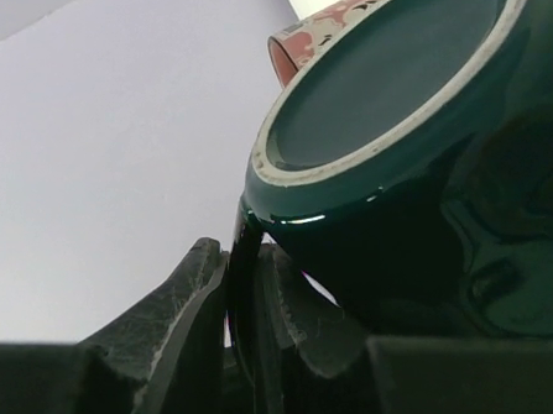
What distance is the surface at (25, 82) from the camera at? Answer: 0.759 meters
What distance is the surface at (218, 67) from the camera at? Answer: 0.775 meters
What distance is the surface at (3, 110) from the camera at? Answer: 0.759 meters
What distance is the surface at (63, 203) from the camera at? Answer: 0.767 meters
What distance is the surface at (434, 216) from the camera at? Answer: 0.105 meters
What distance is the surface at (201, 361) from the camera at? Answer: 0.086 meters
